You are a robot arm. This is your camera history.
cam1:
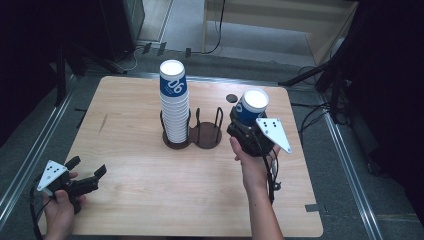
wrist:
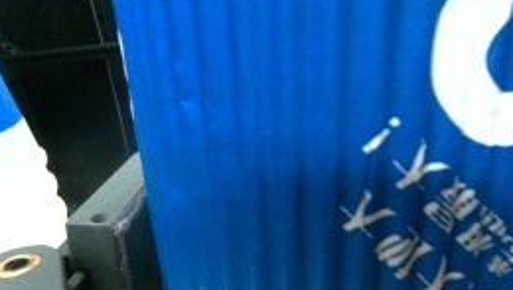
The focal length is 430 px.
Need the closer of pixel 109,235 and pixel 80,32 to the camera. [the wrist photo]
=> pixel 109,235
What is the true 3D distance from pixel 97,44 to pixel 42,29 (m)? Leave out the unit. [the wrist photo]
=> 0.16
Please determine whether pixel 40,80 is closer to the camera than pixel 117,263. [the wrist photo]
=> No.
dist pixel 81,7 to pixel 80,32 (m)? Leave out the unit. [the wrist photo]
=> 0.07
